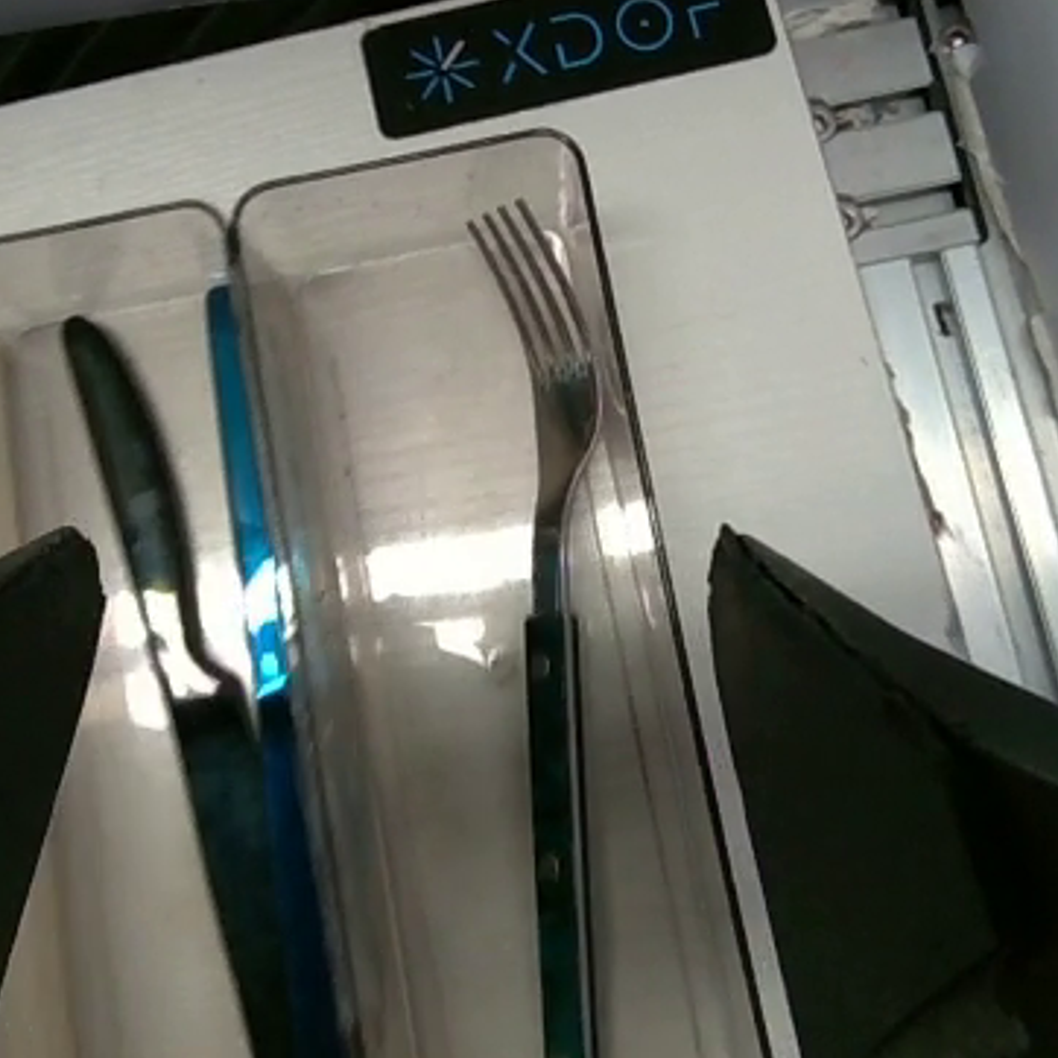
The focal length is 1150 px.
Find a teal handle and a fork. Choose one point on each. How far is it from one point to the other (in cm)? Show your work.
Teal handle: at (556, 767), depth: about 28.0 cm
Fork: at (539, 290), depth: about 29.2 cm
Difference across the image: about 11.8 cm
Depth difference = 29.2 - 28.0 = 1.2 cm
Distance = sqrt(difference across the image^2 + depth difference^2) = sqrt(11.8^2 + 1.2^2) = 11.9 cm
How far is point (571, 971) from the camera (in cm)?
26.9
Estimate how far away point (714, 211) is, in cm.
30.4
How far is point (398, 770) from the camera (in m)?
0.286
